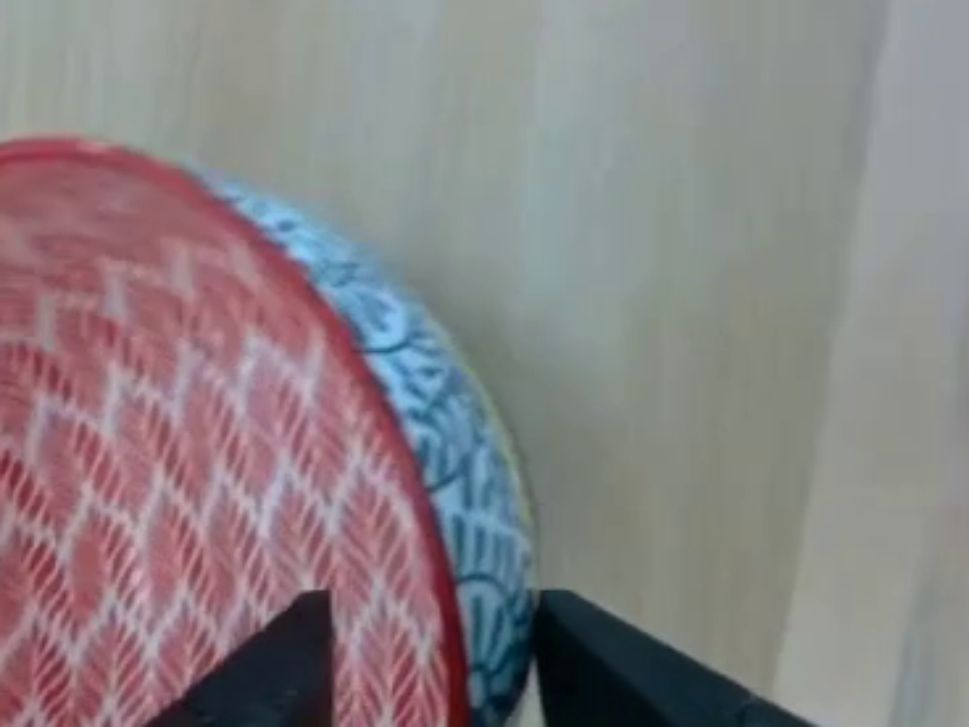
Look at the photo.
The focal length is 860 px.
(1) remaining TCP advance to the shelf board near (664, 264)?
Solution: 0.095 metres
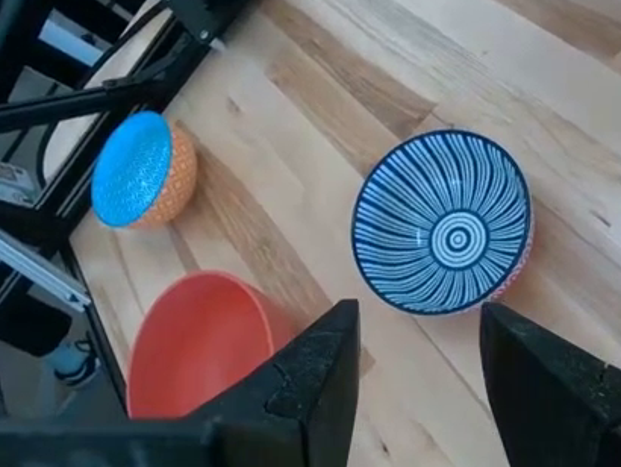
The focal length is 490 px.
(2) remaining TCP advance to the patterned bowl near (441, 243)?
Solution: 0.231 metres
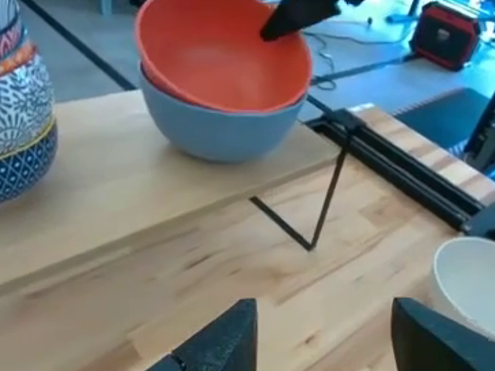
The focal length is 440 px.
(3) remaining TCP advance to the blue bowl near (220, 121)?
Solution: 0.273 metres
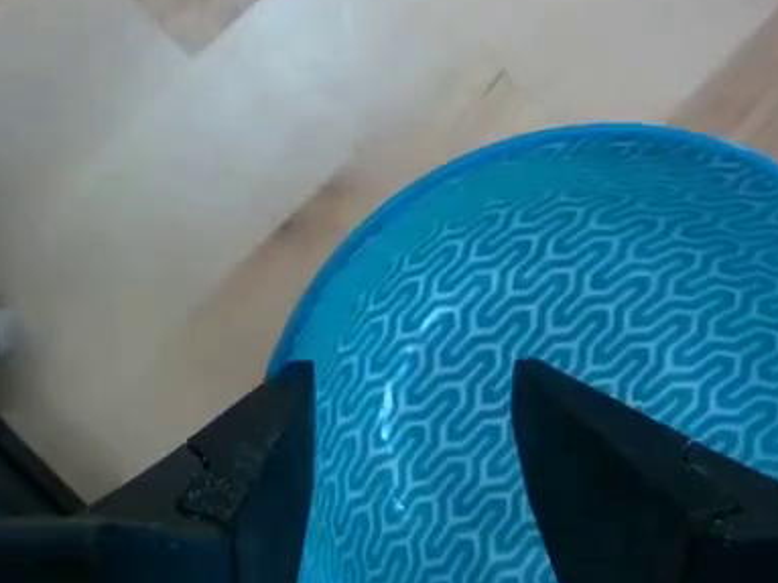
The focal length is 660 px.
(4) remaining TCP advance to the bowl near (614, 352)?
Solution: 0.033 metres
